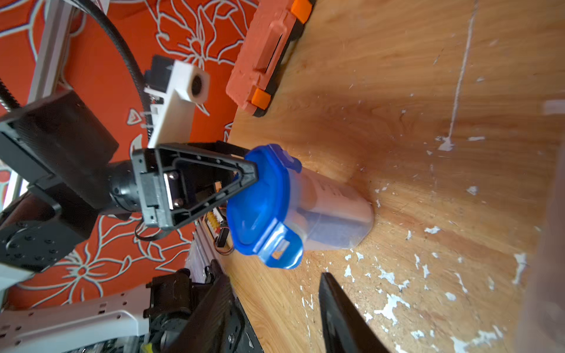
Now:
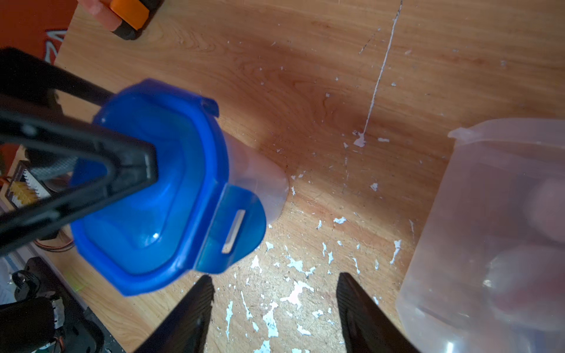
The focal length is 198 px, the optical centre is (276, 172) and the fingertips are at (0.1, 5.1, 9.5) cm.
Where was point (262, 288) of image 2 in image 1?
[355, 298]
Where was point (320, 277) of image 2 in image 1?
[416, 292]
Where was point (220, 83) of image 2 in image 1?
[314, 127]
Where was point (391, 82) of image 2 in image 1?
[477, 78]
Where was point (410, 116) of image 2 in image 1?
[511, 105]
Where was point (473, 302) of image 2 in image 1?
out of view
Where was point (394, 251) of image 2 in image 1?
[517, 267]
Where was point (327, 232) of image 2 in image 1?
[419, 243]
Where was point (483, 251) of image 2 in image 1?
out of view
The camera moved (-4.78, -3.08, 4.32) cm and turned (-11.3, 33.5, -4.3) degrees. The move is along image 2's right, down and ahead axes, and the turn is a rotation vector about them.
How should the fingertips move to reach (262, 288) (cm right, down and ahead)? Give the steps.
In image 1: (355, 298)
Lens distortion: small
With the camera's turn undone = (355, 298) rotated by (11.3, -33.5, 4.3) degrees = (226, 245)
Shift in y = 245 − 288 = -43 px
Pixels from centre = 245 − 172 = 73 px
Depth = (focal length × move down − pixels from centre × move ahead) / shift = (198 × (-3.08) − 73 × 4.32) / (-43) = (-609.84 − 315.36) / (-43) = -925.2 / (-43) = 21.5 cm
Right of the camera ≈ -1.5 cm
Down from the camera ≈ 11.8 cm
Offset = (right, down, depth) − fingertips = (-1.5, 11.8, 21.5) − (0.1, 5.1, 9.5) = (-1.6, 6.7, 12.0) cm
Between the fingers? no
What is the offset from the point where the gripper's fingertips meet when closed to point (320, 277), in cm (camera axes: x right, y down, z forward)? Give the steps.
In image 1: (416, 292)
Lens distortion: small
With the camera's turn undone = (416, 292) rotated by (11.3, -33.5, 4.3) degrees = (272, 232)
Shift in x = 272 − 320 = -48 px
Pixels from centre = 272 − 276 = -4 px
Depth = (focal length × move right − pixels from centre × move ahead) / shift = (198 × (-4.78) − (-4) × 4.32) / (-48) = (-946.44 − (-17.28)) / (-48) = -929.16 / (-48) = 19.4 cm
Right of the camera ≈ 4.3 cm
Down from the camera ≈ 9.6 cm
Offset = (right, down, depth) − fingertips = (4.3, 9.6, 19.4) − (0.1, 5.1, 9.5) = (4.2, 4.5, 9.9) cm
Between the fingers? no
